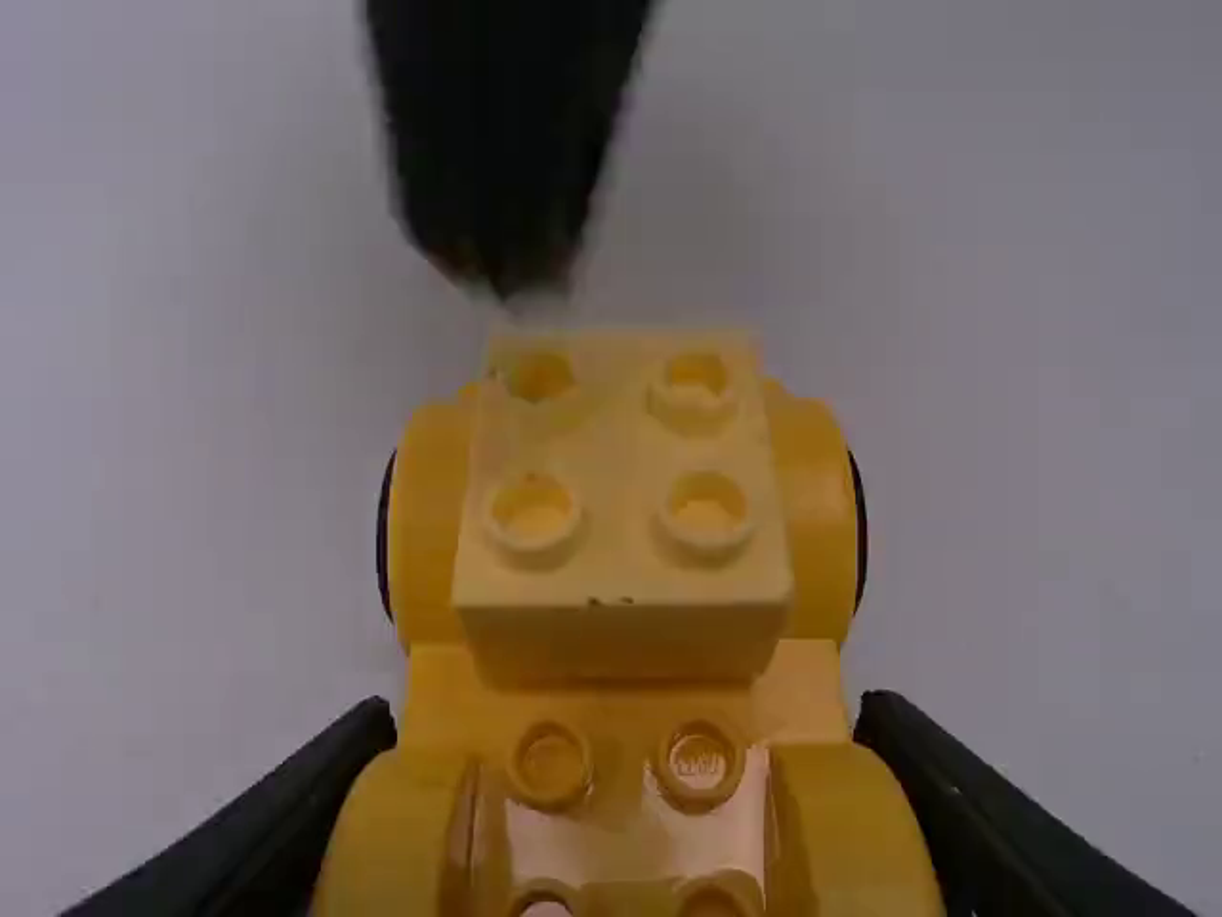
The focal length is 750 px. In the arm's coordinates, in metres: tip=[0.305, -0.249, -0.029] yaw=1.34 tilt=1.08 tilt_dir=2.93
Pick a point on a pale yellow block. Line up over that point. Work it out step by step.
Pale yellow block: at (625, 545)
Spot straight below the gripper: (631, 736)
Offset right in the picture ≈ 0.001 m
Offset up in the picture ≈ 0.009 m
Picture right, in the arm's axes = (cos(yaw), sin(yaw)) = (cos(1.34), sin(1.34)) = (0.229, 0.973)
Picture up, in the arm's axes = (-sin(yaw), cos(yaw)) = (-0.973, 0.229)
Move = offset right * picture right + offset up * picture up = 0.001 * (0.229, 0.973) + 0.009 * (-0.973, 0.229) = (-0.009, 0.003) m
Target = tip + move = (0.305, -0.249) + (-0.009, 0.003) = (0.296, -0.246) m
Length of the move = sqrt((-0.009)^2 + 0.003^2) = 0.009 m
Lined up before the move (within 0.02 m)? 0.009 < 0.02, so yes
